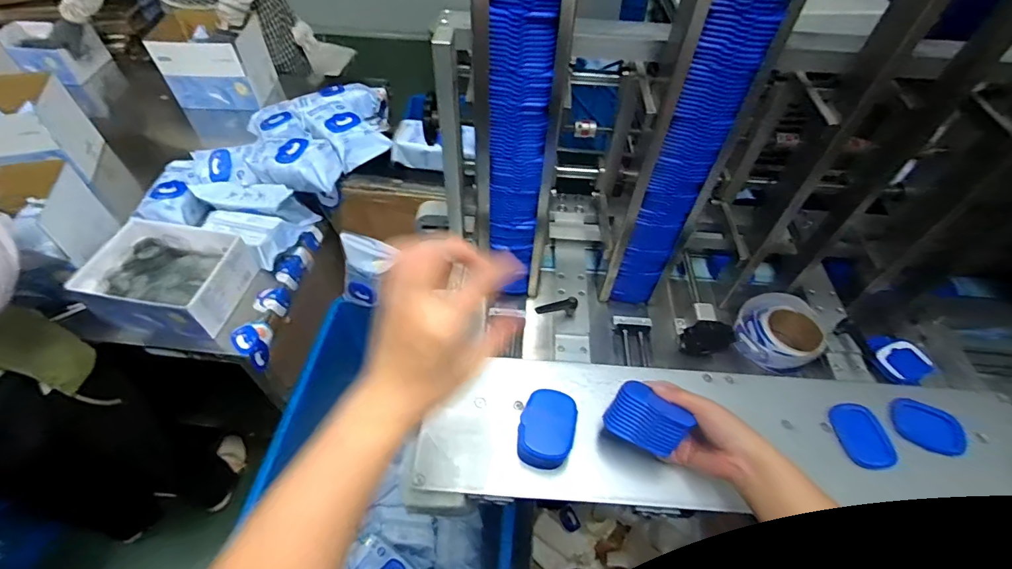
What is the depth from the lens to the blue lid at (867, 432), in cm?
59.2
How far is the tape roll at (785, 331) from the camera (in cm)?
70.8
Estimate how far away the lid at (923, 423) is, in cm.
60.0
